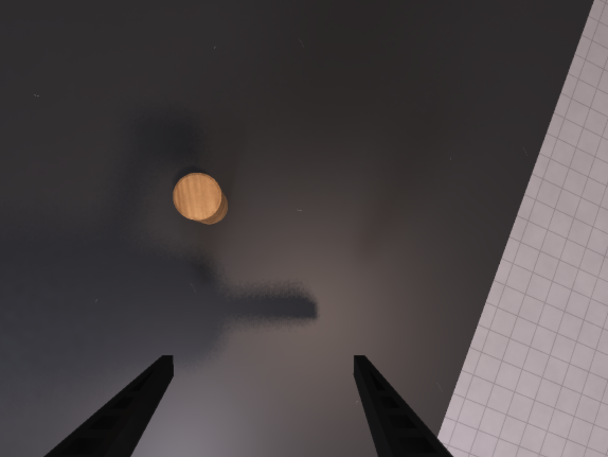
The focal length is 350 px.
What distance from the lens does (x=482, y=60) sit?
21.6 centimetres

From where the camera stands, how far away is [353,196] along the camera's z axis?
201 millimetres

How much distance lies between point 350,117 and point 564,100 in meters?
1.022

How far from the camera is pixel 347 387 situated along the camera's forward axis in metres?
0.197

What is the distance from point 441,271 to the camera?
0.208 metres

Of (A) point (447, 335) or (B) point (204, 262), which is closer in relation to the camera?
(B) point (204, 262)

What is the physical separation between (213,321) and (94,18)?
176mm

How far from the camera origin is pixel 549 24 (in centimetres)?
22.4

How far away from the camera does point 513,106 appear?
21.8cm

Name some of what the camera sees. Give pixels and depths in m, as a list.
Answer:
- cylinder [200,198]: 0.144 m

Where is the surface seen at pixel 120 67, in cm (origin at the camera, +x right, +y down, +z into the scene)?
(-10.0, -8.7, 18.3)

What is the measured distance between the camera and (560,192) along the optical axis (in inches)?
36.41

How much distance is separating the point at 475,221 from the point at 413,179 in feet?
0.149

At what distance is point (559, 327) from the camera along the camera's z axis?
91.2 cm

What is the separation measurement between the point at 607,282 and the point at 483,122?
1.013 m

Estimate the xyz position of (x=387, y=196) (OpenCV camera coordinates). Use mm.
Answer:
(48, -19, 204)
